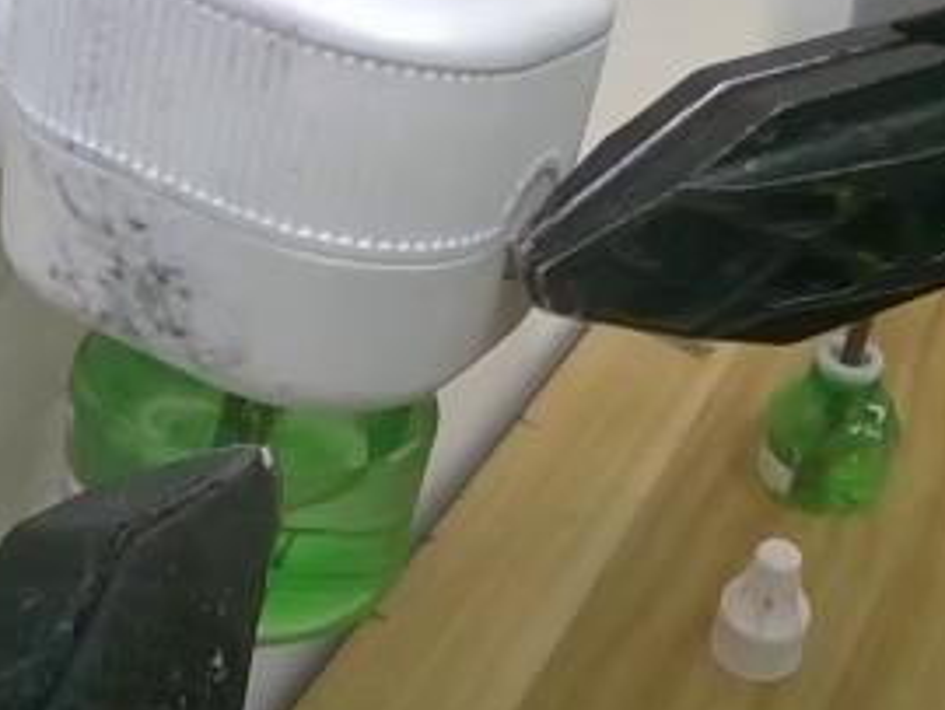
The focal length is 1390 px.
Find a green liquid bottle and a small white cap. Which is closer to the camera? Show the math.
Green liquid bottle: at (278, 487), depth ≈ 10.1 cm
Small white cap: at (764, 606), depth ≈ 37.6 cm
Compare the depths: 10.1 < 37.6
Closer: green liquid bottle
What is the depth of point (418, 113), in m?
0.115
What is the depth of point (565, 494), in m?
0.437
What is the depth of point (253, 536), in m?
0.095
